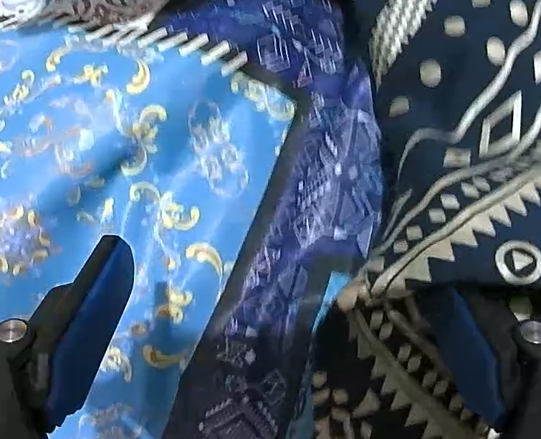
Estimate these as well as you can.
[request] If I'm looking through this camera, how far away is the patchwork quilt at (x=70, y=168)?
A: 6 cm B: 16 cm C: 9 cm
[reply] B: 16 cm
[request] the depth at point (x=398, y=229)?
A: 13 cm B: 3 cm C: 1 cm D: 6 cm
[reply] A: 13 cm
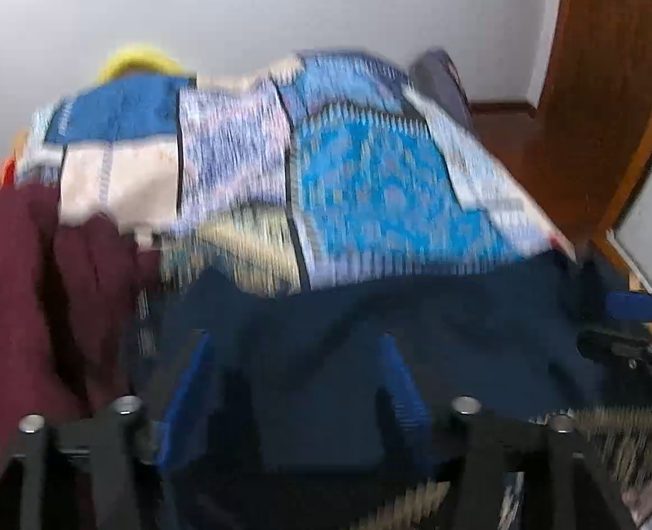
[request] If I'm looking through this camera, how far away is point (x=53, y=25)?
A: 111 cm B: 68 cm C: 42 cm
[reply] B: 68 cm
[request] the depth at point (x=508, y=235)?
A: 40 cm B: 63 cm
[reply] A: 40 cm
